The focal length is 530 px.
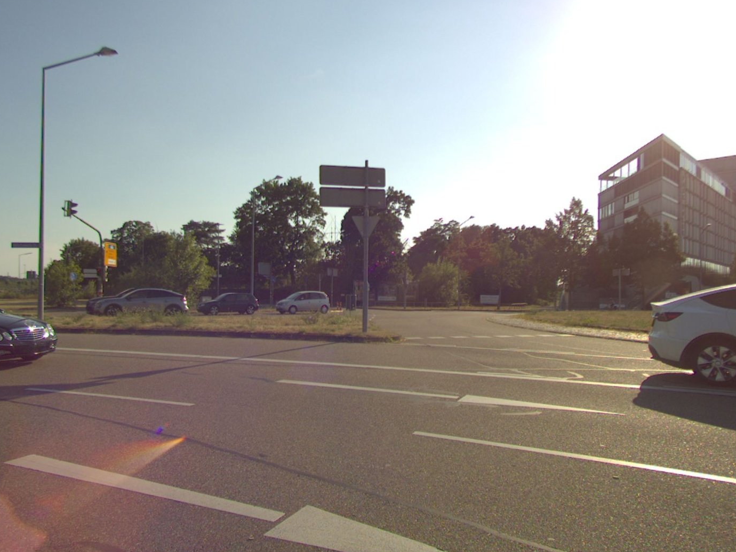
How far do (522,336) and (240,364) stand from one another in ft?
36.9

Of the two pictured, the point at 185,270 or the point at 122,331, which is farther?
the point at 185,270

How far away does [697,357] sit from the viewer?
855 cm

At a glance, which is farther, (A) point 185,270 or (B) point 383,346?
(A) point 185,270

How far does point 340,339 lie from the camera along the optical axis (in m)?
14.8

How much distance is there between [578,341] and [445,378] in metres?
8.87

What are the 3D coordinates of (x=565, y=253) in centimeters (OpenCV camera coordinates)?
(2284, -260, 6360)

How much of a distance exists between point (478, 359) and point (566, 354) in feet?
8.10

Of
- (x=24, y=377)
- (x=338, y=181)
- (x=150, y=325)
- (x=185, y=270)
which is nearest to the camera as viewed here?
(x=24, y=377)

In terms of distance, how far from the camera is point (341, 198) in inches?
611

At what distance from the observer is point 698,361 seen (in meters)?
8.59

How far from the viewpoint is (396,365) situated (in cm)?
1103

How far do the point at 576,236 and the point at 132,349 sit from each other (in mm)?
58874

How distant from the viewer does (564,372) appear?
9.97m

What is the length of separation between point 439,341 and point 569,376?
7104mm

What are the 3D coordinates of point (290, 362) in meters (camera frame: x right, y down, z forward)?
(-1.66, 1.81, 11.31)

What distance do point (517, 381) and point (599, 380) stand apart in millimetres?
1426

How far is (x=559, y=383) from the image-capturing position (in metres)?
9.01

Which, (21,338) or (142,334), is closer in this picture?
(21,338)

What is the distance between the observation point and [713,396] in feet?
26.5

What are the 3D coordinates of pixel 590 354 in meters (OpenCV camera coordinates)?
(5.25, 1.81, 12.96)

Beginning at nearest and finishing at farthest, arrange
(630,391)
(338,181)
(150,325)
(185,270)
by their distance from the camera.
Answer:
(630,391), (338,181), (150,325), (185,270)

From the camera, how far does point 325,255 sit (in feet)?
248
